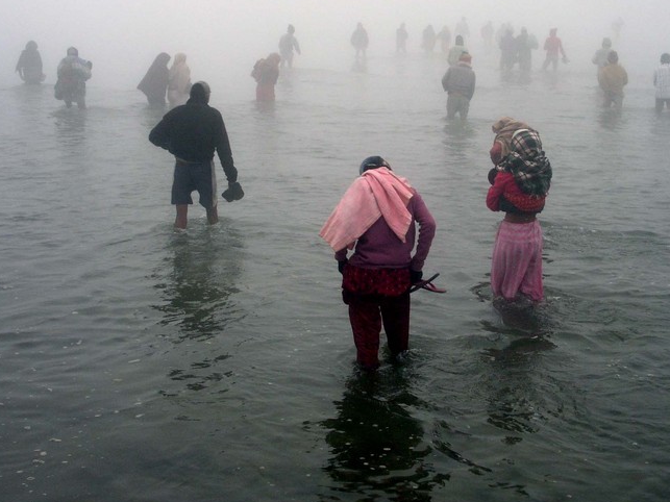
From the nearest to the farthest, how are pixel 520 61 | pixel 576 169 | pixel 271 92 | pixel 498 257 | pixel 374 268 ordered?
pixel 374 268 < pixel 498 257 < pixel 576 169 < pixel 271 92 < pixel 520 61

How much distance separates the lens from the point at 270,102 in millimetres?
24191

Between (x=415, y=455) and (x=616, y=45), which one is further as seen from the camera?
(x=616, y=45)

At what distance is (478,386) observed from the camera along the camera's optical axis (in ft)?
20.2

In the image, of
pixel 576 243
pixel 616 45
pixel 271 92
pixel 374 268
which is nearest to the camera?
pixel 374 268

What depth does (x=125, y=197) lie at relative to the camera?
486 inches

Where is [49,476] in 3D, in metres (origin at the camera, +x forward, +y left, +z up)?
(5.04, 1.58, -1.25)

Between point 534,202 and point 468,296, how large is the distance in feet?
4.09

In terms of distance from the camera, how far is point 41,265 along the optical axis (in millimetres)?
9042

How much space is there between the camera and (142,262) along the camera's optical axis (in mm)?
9193

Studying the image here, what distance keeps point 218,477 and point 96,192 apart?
328 inches

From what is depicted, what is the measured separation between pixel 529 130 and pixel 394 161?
842 centimetres

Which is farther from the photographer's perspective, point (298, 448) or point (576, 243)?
point (576, 243)

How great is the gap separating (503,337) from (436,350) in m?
0.63

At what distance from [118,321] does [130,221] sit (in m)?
3.70

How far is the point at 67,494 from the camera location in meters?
4.87

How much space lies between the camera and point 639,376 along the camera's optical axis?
20.7ft

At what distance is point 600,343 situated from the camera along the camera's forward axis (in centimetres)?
694

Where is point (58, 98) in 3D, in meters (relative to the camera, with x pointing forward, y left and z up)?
(21.93, 6.80, 3.78)

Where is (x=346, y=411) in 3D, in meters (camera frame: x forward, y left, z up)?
(5.83, -0.08, -1.05)

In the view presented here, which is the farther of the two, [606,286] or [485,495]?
[606,286]

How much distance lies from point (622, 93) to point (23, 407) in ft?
67.7

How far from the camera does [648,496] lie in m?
4.82
